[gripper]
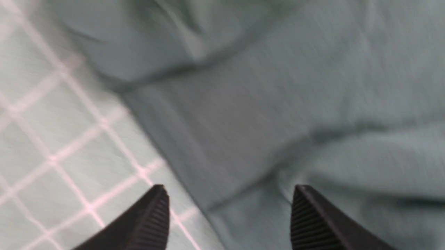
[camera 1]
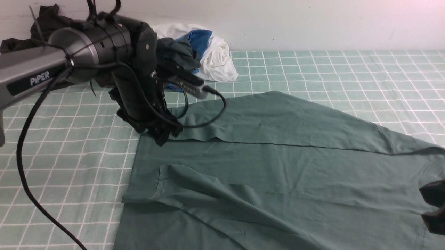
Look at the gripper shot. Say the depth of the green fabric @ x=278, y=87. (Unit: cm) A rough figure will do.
18 cm.
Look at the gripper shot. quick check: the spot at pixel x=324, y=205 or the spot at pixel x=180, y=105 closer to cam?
The spot at pixel x=324, y=205.
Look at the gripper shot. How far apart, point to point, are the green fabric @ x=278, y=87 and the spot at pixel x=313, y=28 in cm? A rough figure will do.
4 cm.
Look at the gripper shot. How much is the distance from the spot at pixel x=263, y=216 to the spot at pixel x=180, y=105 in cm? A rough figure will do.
9 cm.
